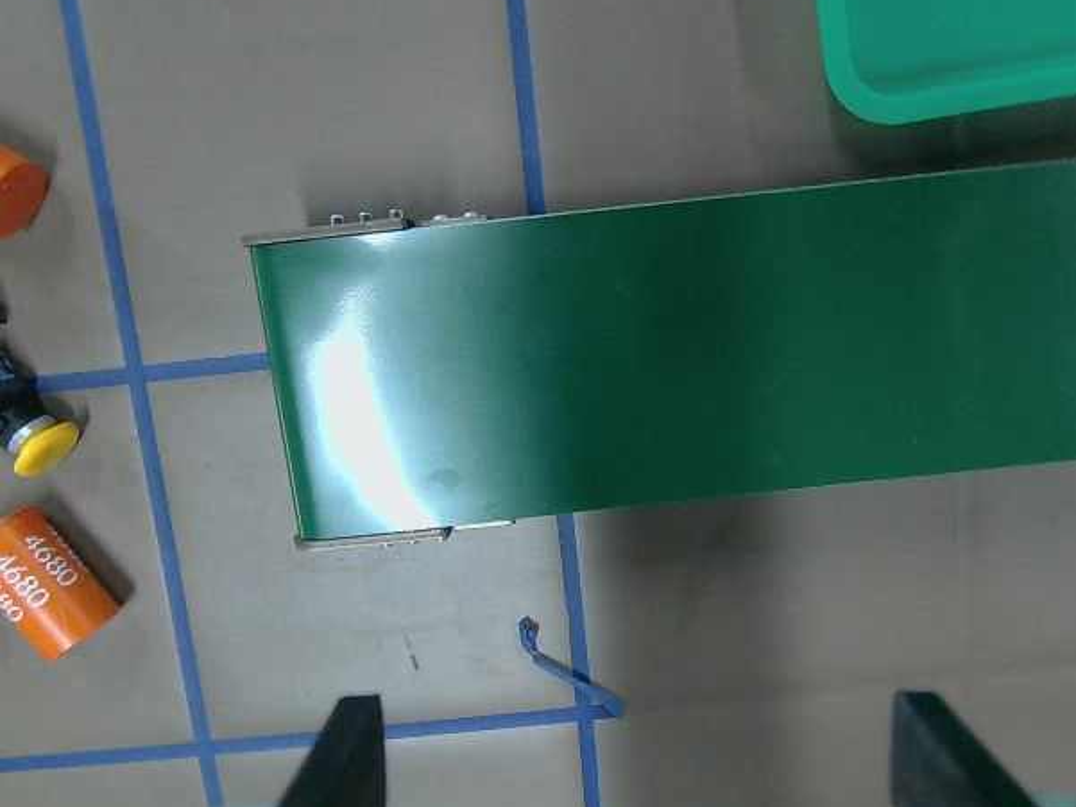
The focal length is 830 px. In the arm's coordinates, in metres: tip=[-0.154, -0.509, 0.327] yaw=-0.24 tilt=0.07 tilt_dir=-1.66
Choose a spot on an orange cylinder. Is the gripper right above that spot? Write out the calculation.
Orange cylinder: pixel (54, 598)
Going straight down, the gripper lands at: (597, 431)
Offset right in the picture ≈ -0.302 m
Offset up in the picture ≈ -0.098 m
Picture right, in the arm's axes = (cos(yaw), sin(yaw)) = (cos(-0.24), sin(-0.24)) = (0.971, -0.238)
Picture up, in the arm's axes = (-sin(yaw), cos(yaw)) = (0.238, 0.971)
Move = offset right × picture right + offset up × picture up = -0.302 × (0.971, -0.238) + (-0.098) × (0.238, 0.971) = (-0.317, -0.023) m
Target = tip + move = (-0.154, -0.509) + (-0.317, -0.023) = (-0.471, -0.532) m
Distance to move = √((-0.317)² + (-0.023)²) = 0.318 m
Lined up (within 0.02 m)? 0.318 ≥ 0.02, so no
